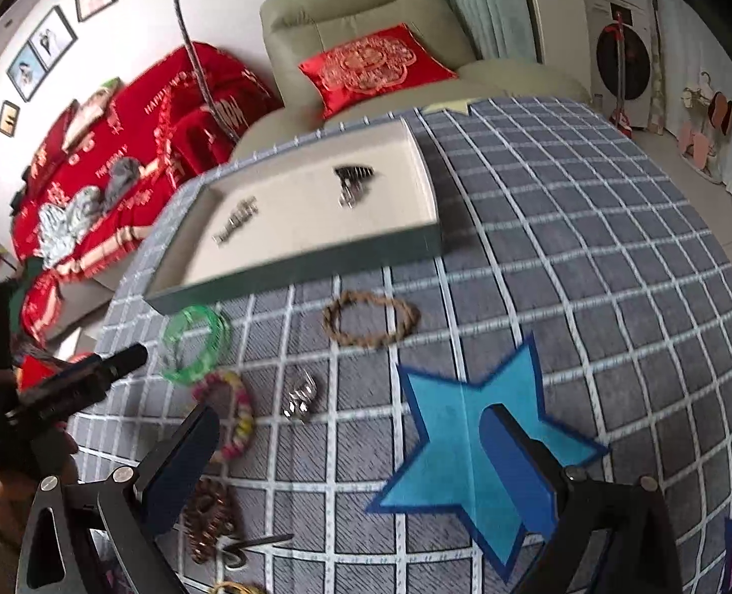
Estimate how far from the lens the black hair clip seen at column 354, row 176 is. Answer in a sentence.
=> That's 30.2 cm.
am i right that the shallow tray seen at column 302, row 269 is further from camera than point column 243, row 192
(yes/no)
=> No
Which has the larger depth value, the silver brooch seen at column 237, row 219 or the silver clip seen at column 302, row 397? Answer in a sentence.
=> I think the silver brooch.
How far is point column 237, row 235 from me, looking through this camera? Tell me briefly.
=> Roughly 32.2 cm.
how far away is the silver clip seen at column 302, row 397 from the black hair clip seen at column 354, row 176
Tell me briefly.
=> Roughly 22.2 cm.
